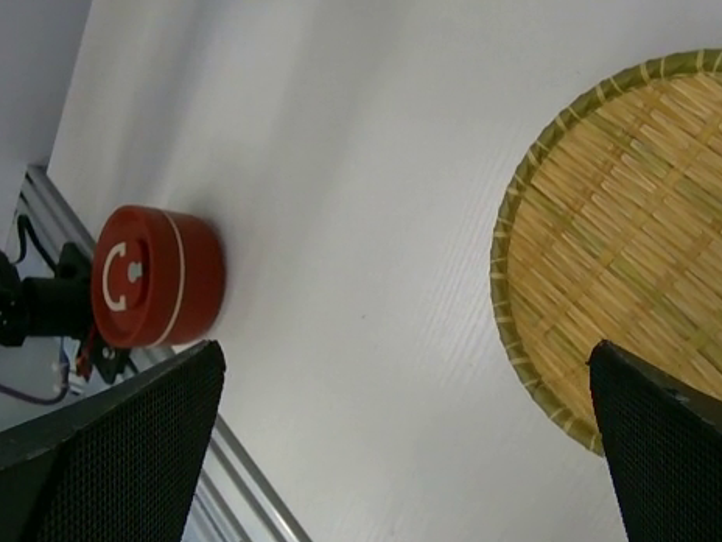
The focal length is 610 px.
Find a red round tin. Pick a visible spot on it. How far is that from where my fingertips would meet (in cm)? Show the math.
Where the fingertips would meet: at (401, 353), depth: about 14.9 cm
Red round tin: at (154, 279), depth: about 45.4 cm
Ahead = object depth - fingertip depth = 45.4 - 14.9 = 30.5 cm
Right of the fingertips: about -19.2 cm
Down from the fingertips: about -1.3 cm
Straight-line distance = sqrt(ahead^2 + right^2 + down^2) = sqrt(30.5^2 + (-19.2)^2 + (-1.3)^2) = 36.1 cm
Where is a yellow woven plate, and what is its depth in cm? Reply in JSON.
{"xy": [713, 242], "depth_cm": 25.4}
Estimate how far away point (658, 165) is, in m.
0.267
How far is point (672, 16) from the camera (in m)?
0.277
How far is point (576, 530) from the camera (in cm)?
29.3
